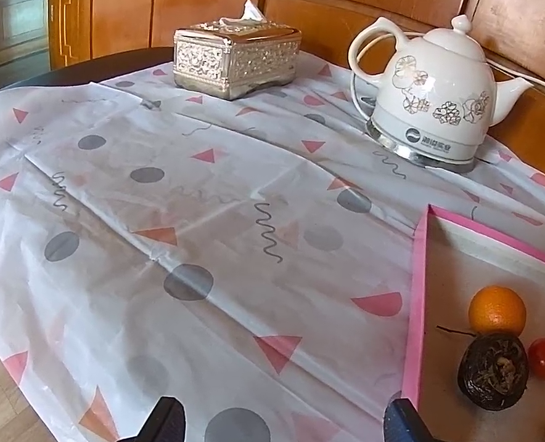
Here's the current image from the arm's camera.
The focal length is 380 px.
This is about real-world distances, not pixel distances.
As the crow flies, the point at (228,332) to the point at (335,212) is 5.9 inches.
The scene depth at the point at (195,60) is 19.1 inches.
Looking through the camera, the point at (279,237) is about 10.6 inches away.
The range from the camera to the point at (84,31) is 43.5 inches.
